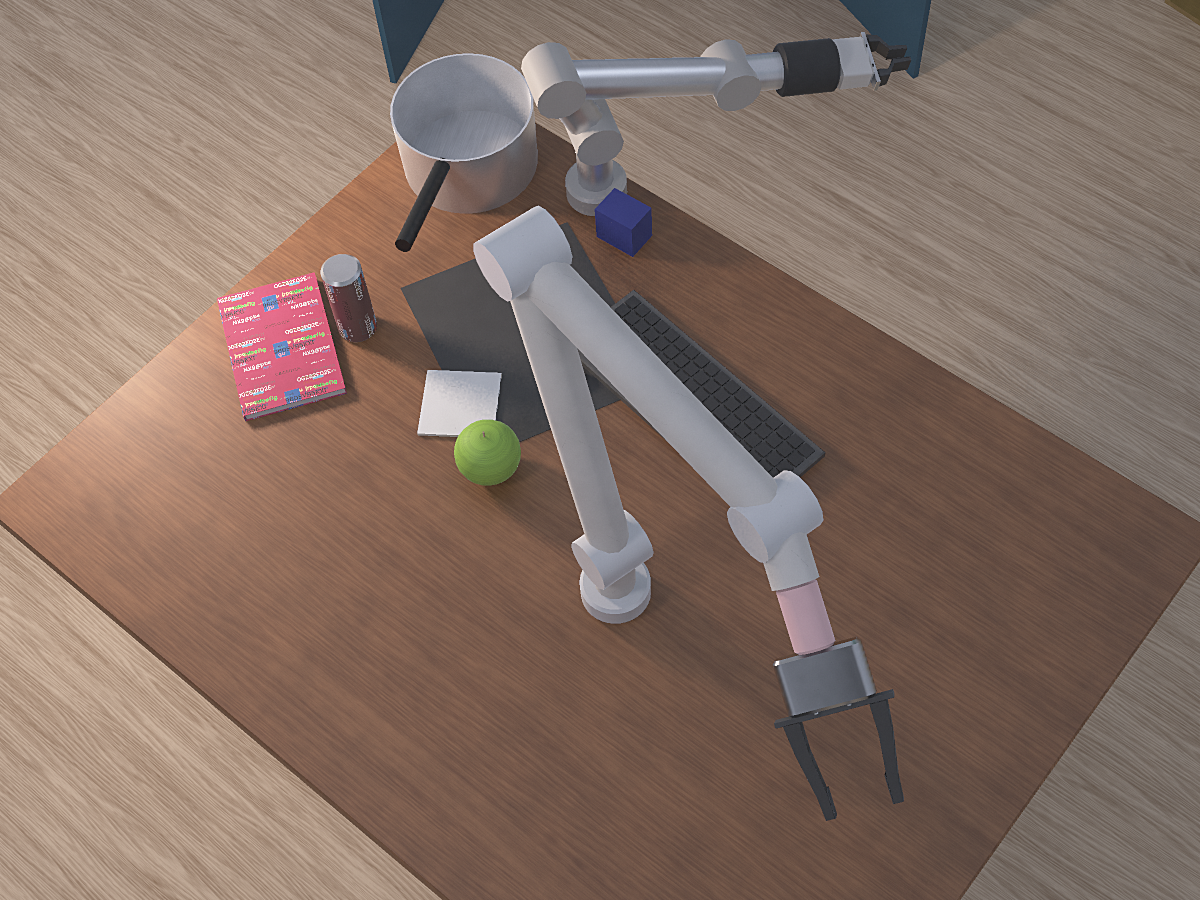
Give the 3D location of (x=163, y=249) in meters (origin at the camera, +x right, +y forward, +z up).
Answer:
(-0.911, 3.404, 0.418)

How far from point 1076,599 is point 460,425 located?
80.2cm

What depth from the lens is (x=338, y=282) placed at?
2.096 m

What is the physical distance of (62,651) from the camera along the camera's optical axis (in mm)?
2940

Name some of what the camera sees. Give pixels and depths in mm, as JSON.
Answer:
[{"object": "block", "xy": [623, 222], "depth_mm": 2218}, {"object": "tile", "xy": [457, 401], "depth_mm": 2147}]

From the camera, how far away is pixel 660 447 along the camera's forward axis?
2.103 metres

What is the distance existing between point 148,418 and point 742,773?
914 mm

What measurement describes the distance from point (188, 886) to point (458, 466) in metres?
1.089

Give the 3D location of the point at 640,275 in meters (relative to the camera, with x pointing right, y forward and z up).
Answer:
(0.056, 2.246, 0.240)

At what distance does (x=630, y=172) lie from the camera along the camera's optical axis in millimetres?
3453

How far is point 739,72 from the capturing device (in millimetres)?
2209

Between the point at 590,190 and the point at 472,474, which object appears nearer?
the point at 472,474

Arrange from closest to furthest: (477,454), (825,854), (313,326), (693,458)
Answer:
(693,458) < (825,854) < (477,454) < (313,326)

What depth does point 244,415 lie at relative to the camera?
7.025 ft

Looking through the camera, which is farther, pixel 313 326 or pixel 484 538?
pixel 313 326

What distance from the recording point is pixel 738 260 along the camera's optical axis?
7.387 ft

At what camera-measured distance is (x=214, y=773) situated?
2.808m

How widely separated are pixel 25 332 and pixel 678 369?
5.675ft
